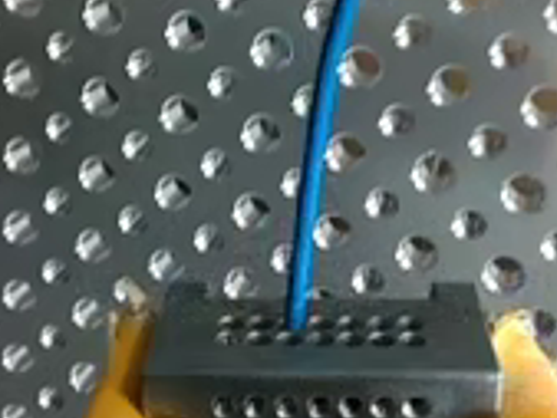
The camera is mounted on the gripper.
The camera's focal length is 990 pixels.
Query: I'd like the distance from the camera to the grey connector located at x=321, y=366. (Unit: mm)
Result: Roughly 118 millimetres from the viewpoint.
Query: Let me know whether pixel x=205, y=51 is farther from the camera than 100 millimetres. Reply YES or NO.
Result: YES
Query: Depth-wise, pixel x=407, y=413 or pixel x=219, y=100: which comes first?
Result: Going with pixel x=407, y=413.
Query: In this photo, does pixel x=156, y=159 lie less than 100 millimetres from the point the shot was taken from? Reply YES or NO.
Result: NO
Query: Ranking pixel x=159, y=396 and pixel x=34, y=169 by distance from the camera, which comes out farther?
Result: I'd go with pixel x=34, y=169.
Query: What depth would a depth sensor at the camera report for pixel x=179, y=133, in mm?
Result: Maybe 233 millimetres.
